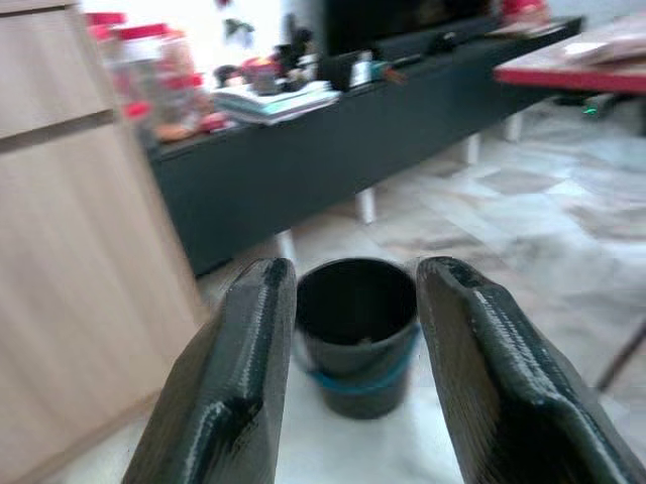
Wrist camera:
Estimate how far from the lens the spot at 463,284 is.
About 77 millimetres
Order the spot at 103,27 and the spot at 175,99 by distance to the camera: which is closest?
The spot at 103,27
How far is the spot at 140,321 from where the picture was taken?
About 865 millimetres
